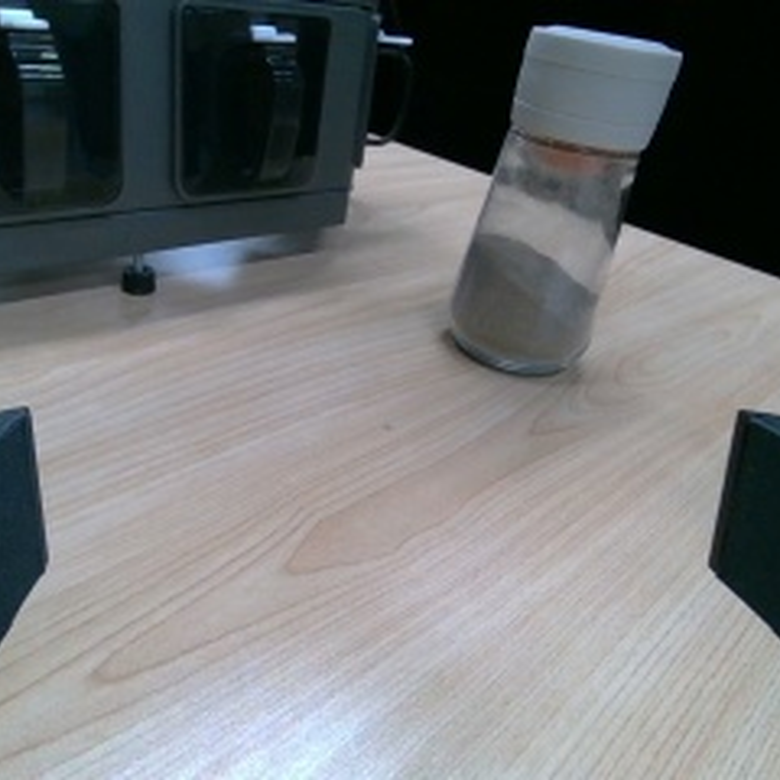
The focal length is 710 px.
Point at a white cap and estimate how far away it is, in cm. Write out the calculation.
Position in the image: (596, 76)
Edge pixels: (522, 73), (665, 103)
Apparent size = sqrt((665 - 522)^2 + (103 - 73)^2) = 146 px
True size: about 5.6 cm
Depth = focal length * true size / apparent size = 710 * 5.6 / 146 = 27.2 cm
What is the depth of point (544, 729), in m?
0.170
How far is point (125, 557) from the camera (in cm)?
19.7
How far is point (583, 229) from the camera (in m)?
0.296
